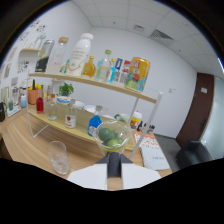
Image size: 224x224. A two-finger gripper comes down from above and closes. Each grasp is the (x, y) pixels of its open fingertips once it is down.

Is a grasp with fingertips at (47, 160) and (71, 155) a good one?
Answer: Yes

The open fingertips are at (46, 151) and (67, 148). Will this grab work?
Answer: Yes

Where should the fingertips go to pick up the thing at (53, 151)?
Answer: [[45, 155], [69, 152]]

